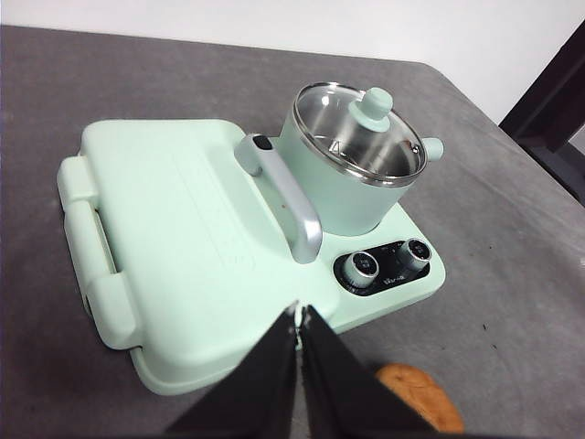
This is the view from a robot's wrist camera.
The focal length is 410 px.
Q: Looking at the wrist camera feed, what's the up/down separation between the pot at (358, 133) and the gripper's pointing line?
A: 0.003 meters up
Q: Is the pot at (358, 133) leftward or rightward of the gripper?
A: right
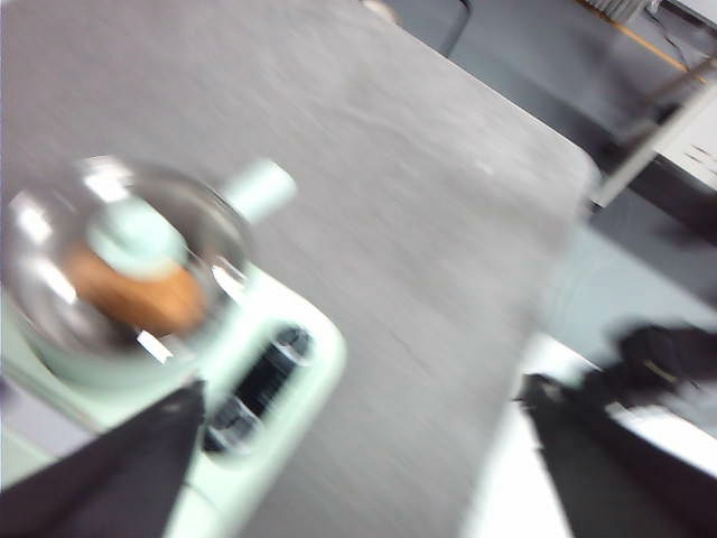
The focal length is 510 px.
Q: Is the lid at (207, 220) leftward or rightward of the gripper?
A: left
